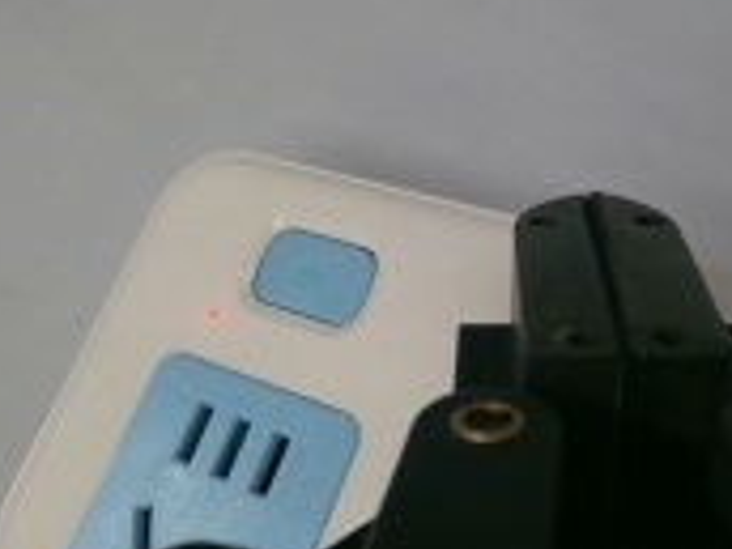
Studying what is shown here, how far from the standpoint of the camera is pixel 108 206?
0.615 ft

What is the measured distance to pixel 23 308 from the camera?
0.616 feet

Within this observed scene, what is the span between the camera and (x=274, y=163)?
0.454 ft

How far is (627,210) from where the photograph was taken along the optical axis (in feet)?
0.318

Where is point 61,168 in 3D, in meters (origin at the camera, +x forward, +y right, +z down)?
(0.196, -0.061, -0.022)

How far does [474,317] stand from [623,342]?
0.130 feet

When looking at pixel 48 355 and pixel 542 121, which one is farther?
pixel 48 355

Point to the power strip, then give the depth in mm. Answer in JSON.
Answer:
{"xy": [210, 312], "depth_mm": 133}

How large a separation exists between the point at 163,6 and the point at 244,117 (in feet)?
0.128

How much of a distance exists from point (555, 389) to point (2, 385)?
13.6 centimetres

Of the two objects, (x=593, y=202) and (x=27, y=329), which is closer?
(x=593, y=202)

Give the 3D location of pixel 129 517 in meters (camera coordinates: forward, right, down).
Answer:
(0.126, -0.030, 0.031)

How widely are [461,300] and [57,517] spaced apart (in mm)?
62

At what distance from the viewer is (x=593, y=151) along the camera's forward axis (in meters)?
0.147

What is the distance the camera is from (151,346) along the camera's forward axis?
0.135m

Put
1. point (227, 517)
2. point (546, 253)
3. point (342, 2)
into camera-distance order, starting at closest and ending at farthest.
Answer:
point (546, 253) → point (227, 517) → point (342, 2)

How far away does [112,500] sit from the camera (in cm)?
12.8

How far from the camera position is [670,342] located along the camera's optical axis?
2.98 inches
